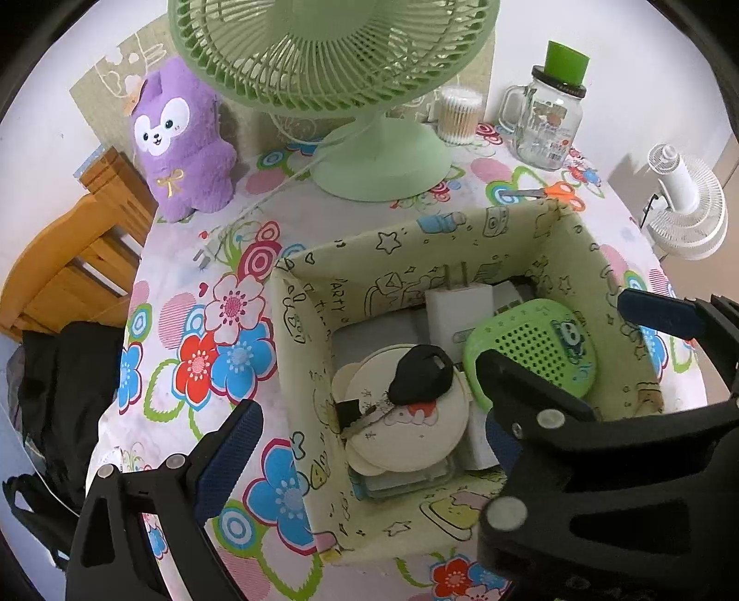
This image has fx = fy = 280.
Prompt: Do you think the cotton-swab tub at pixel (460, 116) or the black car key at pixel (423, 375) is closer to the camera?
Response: The black car key

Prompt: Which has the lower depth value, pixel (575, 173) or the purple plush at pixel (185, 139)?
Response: The purple plush at pixel (185, 139)

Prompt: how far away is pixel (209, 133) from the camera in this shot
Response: 23cm

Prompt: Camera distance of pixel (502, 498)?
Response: 4cm

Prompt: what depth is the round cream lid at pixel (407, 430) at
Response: 15cm

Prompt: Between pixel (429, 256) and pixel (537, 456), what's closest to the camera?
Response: Pixel (537, 456)

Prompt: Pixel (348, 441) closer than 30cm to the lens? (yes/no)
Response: Yes

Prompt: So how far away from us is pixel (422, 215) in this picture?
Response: 27cm

